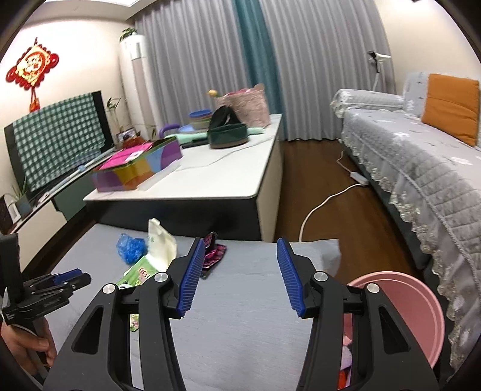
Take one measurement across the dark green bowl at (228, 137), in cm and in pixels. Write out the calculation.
True size ≈ 13.2 cm
Opposite edges: (207, 139), (247, 132)
Apparent size = √((247 − 207)² + (139 − 132)²) = 41 px
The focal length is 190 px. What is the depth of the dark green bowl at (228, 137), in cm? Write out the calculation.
Distance = focal length × true size / apparent size = 190 × 13.2 / 41 = 61.2 cm
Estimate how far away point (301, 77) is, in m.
1.590
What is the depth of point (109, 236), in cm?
42.1
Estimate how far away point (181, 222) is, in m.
0.360
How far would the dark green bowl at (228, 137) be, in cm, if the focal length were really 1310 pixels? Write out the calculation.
Distance = focal length × true size / apparent size = 1310 × 13.2 / 41 = 421.8 cm
